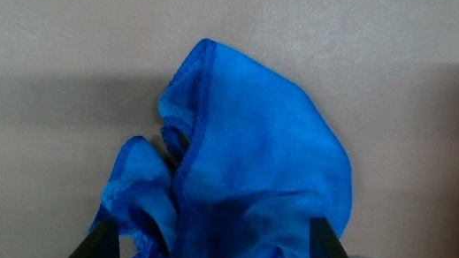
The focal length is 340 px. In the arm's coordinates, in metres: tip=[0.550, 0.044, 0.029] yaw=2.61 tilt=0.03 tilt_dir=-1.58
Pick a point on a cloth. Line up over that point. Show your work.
Cloth: pixel (218, 223)
Going straight down, the gripper lands at: (215, 216)
Offset right in the image ≈ 0.001 m
Offset up in the image ≈ -0.004 m
Image right, in the arm's axes = (cos(yaw), sin(yaw)) = (cos(2.61), sin(2.61)) = (-0.862, 0.507)
Image up, in the arm's axes = (-sin(yaw), cos(yaw)) = (-0.507, -0.862)
Move = offset right · image right + offset up · image up = 0.001 · (-0.862, 0.507) + (-0.004) · (-0.507, -0.862) = (0.001, 0.004) m
Target = tip + move = (0.550, 0.044) + (0.001, 0.004) = (0.551, 0.048) m
Length of the move = √(0.001² + 0.004²) = 0.004 m
Lined up to begin with (within 0.02 m)? 0.004 < 0.02, so yes
